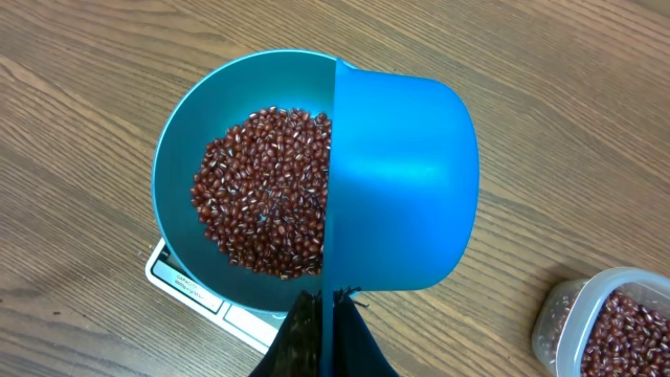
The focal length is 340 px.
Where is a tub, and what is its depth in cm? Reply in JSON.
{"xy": [606, 320], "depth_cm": 25.8}
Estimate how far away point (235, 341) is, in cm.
29.3
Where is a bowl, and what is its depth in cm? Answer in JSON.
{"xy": [194, 136], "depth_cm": 23.6}
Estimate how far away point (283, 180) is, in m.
0.260
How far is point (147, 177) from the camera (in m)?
0.308
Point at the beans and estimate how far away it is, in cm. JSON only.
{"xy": [262, 194], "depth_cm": 25.8}
